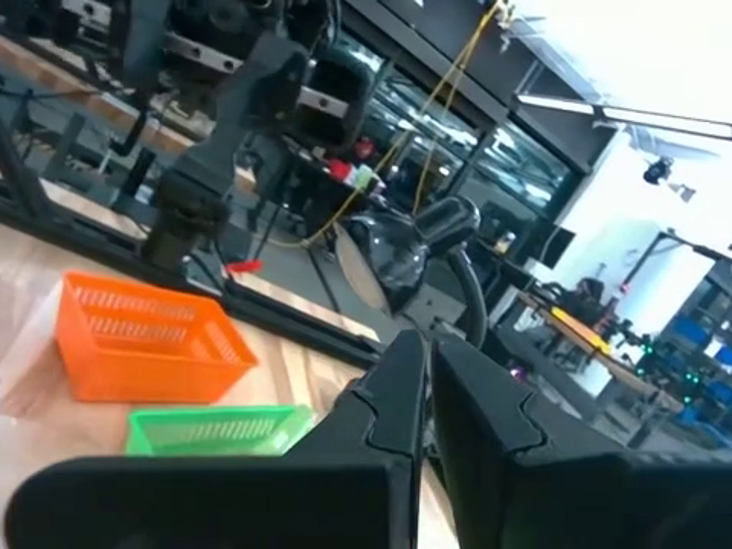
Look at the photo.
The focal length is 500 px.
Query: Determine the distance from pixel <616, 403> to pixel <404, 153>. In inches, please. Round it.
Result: 100 inches
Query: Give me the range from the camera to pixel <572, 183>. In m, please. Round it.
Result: 4.39 meters
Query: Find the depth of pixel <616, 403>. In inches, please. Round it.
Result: 129 inches
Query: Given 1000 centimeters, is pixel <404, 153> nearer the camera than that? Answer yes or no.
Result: yes
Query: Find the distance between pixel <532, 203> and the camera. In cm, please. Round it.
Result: 444 centimeters
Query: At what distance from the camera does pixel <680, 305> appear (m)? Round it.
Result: 3.71 meters
